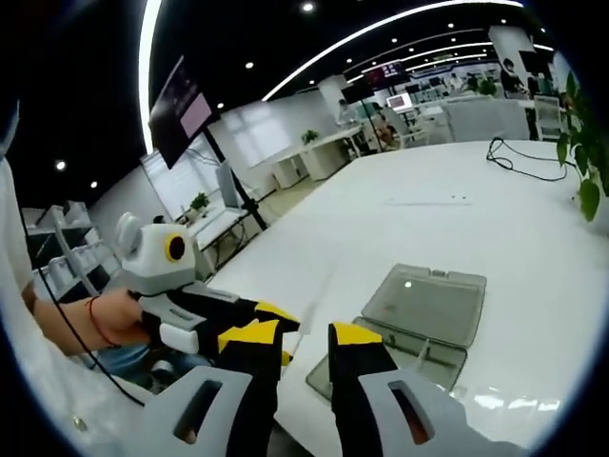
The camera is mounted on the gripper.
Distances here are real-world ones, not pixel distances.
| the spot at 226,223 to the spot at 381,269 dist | 69.4 centimeters |
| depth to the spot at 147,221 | 371.5 centimeters |
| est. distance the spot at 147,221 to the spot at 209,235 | 444.7 centimeters |
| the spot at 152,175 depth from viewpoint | 371.6 centimeters |
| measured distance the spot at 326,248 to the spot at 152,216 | 496.0 centimeters |
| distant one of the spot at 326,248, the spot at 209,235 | The spot at 209,235 |
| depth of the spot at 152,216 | 379.1 centimeters |
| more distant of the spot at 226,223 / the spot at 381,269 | The spot at 226,223 |
